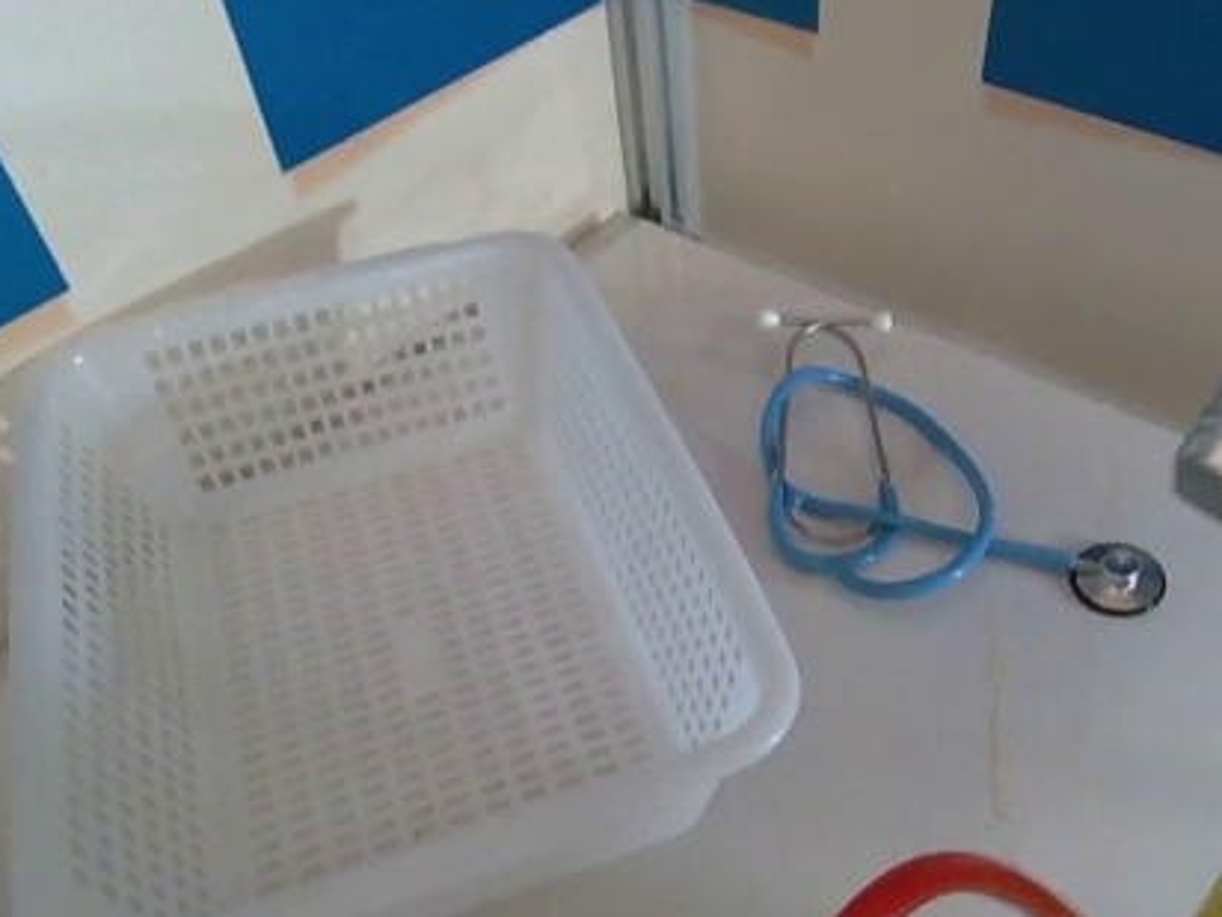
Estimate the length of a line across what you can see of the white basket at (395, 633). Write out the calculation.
True size ≈ 26.4 cm
Edges: (17, 699), (715, 509)
Size in the image = √((715 - 17)² + (699 - 509)²) = 723 px
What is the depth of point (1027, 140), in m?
0.661
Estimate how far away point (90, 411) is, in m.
0.544
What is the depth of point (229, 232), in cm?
59.4
